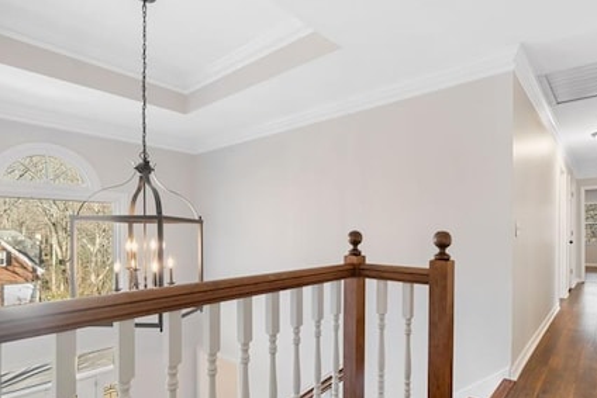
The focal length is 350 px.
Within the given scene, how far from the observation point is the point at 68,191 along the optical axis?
4.29m

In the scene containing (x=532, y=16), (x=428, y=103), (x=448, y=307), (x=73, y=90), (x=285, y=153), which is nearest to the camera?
(x=448, y=307)

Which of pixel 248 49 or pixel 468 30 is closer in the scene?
pixel 468 30

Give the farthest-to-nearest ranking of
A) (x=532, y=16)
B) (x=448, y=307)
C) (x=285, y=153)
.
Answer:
(x=285, y=153) → (x=532, y=16) → (x=448, y=307)

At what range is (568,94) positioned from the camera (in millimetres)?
3336

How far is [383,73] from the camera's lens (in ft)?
9.75

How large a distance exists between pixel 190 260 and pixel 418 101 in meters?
3.83

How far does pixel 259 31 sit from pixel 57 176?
2.88 meters

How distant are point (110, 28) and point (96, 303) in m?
2.77

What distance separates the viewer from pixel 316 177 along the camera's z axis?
12.5 ft

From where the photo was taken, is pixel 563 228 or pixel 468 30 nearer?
pixel 468 30

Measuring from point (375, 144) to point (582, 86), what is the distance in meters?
2.01

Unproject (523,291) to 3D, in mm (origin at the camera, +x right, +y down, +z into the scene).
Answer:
(1825, 753, 2612)

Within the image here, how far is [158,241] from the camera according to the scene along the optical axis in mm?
2079

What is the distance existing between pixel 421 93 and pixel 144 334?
4.27 meters

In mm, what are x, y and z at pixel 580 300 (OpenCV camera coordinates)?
(4326, 1547, 4823)

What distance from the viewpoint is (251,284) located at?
1.27m

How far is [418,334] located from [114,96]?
348 centimetres

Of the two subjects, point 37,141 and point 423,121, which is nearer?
point 423,121

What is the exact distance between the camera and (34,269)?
4017mm

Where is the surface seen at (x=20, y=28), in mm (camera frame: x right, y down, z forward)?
(-2073, -1264, 3066)

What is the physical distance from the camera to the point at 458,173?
2676 millimetres

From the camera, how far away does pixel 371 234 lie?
10.7 ft
